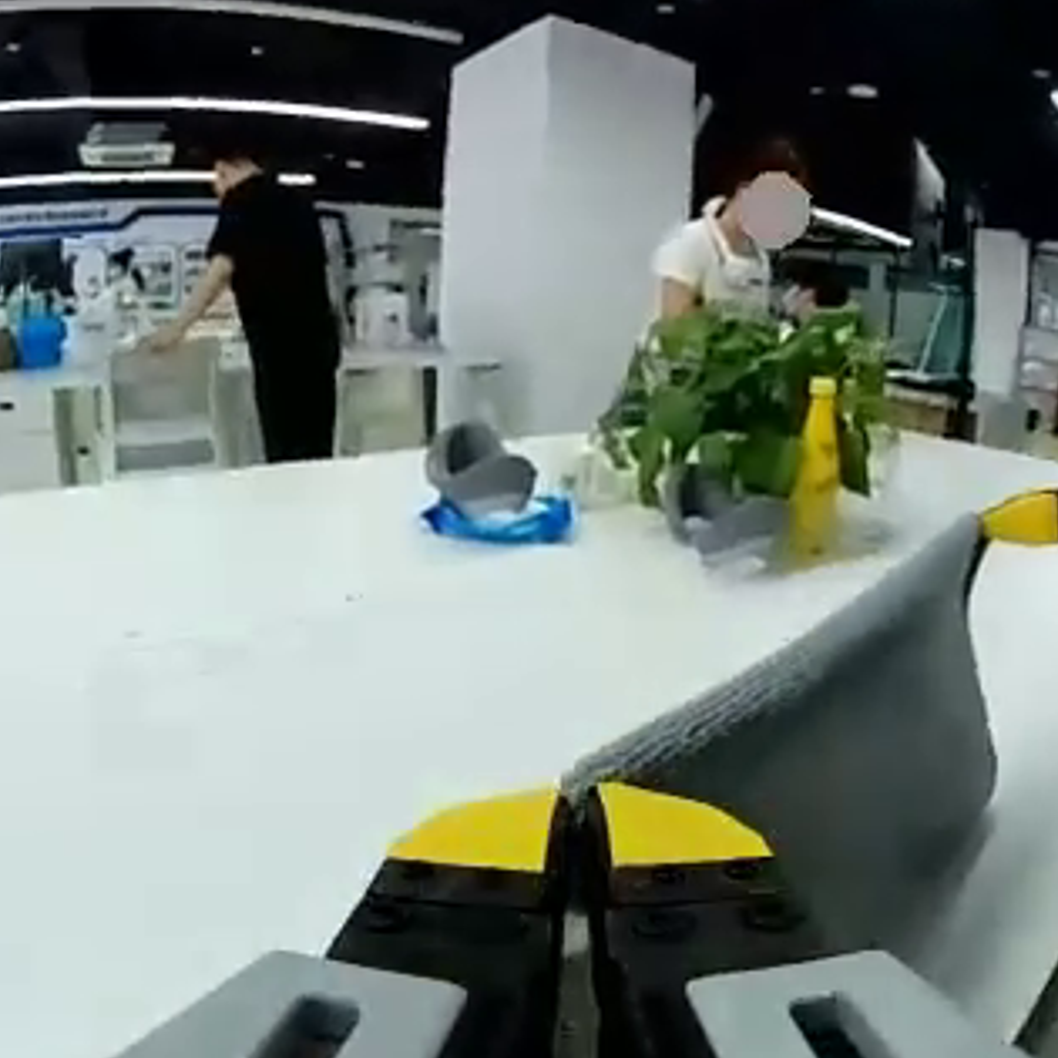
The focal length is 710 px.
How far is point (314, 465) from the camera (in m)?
1.122
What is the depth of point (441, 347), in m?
3.770
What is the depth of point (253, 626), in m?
0.550
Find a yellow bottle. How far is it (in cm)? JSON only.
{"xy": [817, 478], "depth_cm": 79.7}
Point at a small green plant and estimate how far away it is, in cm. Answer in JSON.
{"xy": [713, 394], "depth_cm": 83.7}
